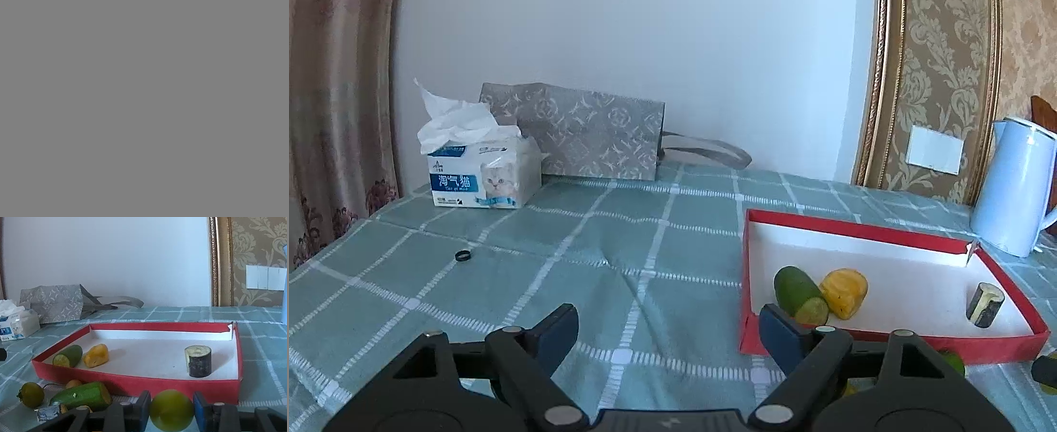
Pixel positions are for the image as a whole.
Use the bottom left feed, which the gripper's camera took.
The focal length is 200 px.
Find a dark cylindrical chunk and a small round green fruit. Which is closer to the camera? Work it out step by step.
Dark cylindrical chunk: at (200, 364), depth ≈ 25.8 cm
Small round green fruit: at (32, 394), depth ≈ 21.2 cm
Compare the depths: 21.2 < 25.8
Closer to the camera: small round green fruit
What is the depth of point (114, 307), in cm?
71.5
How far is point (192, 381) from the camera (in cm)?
20.6
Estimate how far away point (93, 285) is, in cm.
86.2
